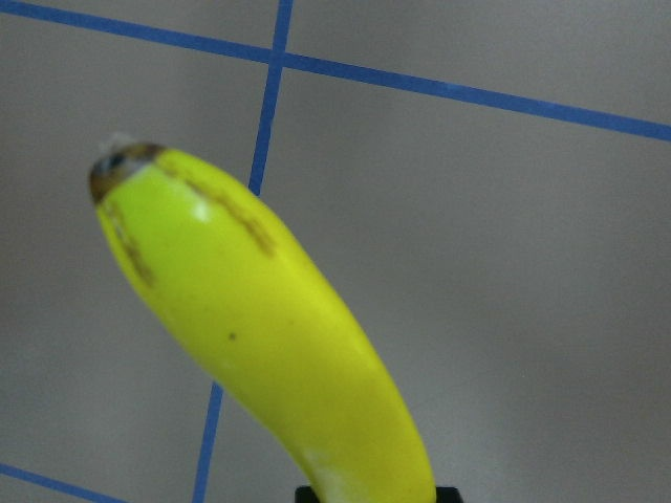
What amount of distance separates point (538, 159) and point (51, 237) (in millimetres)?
383

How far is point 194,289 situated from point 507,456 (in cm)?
35.1

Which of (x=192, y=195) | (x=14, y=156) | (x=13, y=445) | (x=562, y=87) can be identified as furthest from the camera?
(x=13, y=445)

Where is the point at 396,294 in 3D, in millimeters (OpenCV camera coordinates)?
(46, 34, 364)

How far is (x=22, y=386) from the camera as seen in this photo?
0.426 m

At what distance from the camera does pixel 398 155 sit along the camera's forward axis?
348 mm

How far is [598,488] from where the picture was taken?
0.366m

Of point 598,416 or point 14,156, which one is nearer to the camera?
point 598,416

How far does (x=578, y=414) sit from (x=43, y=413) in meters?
0.445

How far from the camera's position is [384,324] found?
369 millimetres

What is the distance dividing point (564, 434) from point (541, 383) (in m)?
0.044

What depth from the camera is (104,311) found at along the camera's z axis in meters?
0.402

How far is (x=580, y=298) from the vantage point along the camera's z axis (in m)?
0.345

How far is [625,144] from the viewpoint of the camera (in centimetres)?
32.5

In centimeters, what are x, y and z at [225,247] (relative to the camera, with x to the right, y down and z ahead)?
(-2.3, 0.0, 10.0)

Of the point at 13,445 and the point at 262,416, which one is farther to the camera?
the point at 13,445

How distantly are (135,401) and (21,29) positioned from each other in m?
0.312

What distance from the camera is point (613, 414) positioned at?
35.5 centimetres

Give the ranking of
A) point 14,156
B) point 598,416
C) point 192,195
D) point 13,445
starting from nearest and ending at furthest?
point 192,195, point 598,416, point 14,156, point 13,445

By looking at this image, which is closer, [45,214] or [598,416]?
[598,416]

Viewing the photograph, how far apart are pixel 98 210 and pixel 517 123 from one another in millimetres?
298

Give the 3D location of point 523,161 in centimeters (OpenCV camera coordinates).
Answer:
(13.1, -6.1, 33.6)

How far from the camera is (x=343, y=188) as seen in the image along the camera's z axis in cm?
35.7
